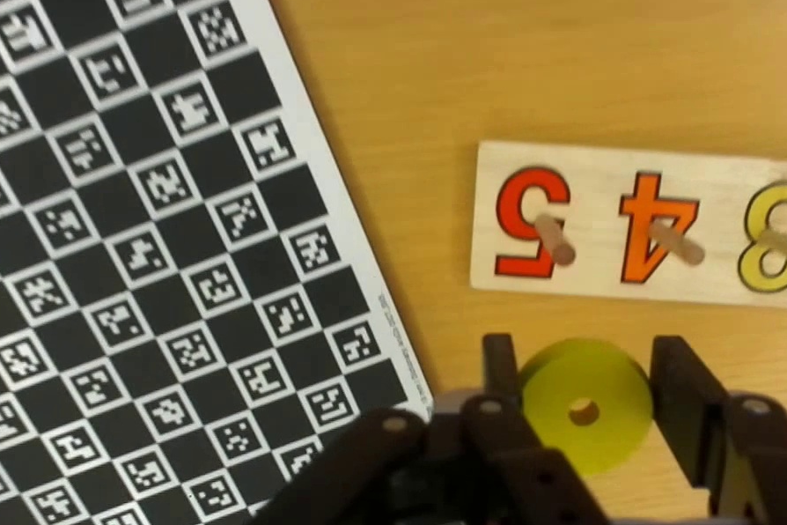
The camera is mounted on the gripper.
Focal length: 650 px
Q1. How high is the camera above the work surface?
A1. 0.241 metres

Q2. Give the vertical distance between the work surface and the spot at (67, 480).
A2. 0.017 metres

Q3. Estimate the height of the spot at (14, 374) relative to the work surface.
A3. 0.016 metres

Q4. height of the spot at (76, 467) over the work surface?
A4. 0.017 metres

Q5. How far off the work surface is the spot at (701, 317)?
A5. 0.000 metres

